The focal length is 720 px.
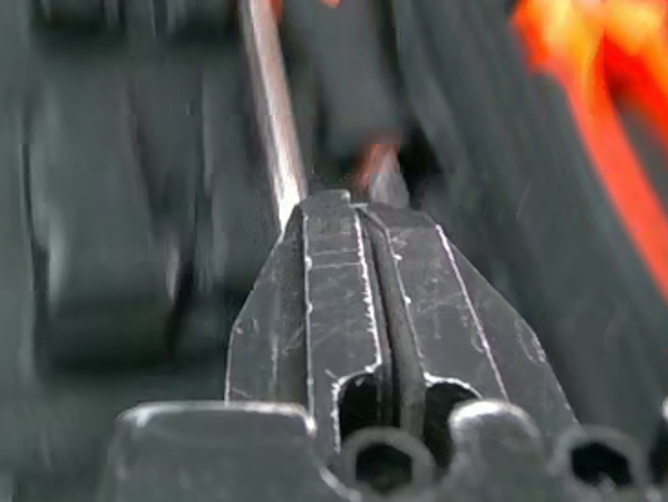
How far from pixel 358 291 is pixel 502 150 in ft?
0.293

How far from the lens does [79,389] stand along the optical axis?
11.9 centimetres

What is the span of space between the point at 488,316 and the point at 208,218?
0.072 meters

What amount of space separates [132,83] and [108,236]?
0.037m

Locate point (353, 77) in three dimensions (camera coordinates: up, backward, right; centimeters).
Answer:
(3.3, -13.5, 0.4)

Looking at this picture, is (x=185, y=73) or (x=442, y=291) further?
(x=185, y=73)

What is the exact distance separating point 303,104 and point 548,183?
0.175ft

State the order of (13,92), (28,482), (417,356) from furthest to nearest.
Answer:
(13,92), (28,482), (417,356)

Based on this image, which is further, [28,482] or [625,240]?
[625,240]

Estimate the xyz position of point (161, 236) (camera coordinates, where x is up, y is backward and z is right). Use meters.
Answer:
(0.003, -0.127, -0.031)

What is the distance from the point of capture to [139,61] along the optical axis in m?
0.147

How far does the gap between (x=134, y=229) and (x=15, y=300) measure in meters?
0.025

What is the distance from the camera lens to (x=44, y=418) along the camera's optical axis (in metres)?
0.116

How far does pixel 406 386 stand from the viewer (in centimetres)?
6.5

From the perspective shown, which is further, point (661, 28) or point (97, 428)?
point (661, 28)

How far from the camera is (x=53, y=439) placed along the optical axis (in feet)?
0.374

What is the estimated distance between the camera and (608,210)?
0.151m

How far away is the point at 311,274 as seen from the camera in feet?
0.243

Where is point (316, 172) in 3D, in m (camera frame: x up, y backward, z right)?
(0.014, -0.130, -0.003)

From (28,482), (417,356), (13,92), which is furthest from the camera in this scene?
(13,92)

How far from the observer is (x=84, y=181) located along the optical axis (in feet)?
0.420

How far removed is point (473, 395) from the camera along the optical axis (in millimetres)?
63

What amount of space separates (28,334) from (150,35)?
68mm
